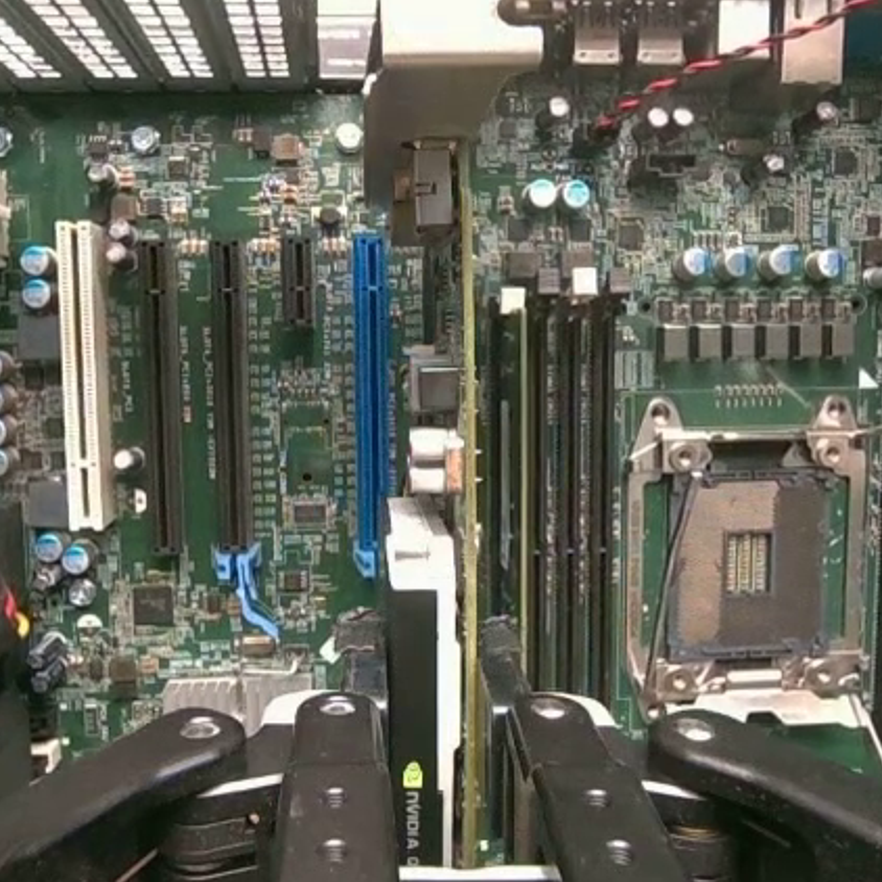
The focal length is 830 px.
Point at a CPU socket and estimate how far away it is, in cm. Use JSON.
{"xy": [751, 569], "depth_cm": 25.5}
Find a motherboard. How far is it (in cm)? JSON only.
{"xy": [755, 203], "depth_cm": 24.7}
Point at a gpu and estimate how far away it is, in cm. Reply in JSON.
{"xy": [423, 596], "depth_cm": 12.5}
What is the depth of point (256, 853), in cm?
9.5
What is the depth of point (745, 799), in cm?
9.0
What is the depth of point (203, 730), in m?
0.100
